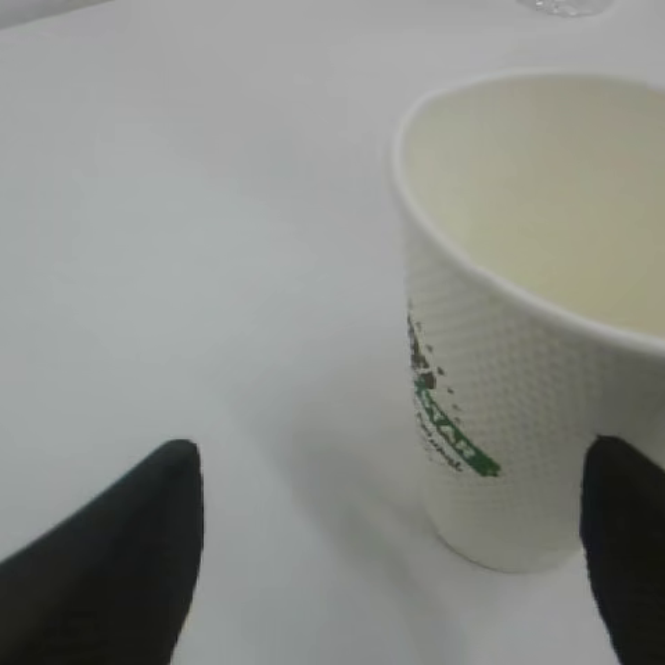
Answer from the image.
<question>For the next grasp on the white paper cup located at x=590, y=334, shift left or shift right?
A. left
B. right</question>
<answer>B. right</answer>
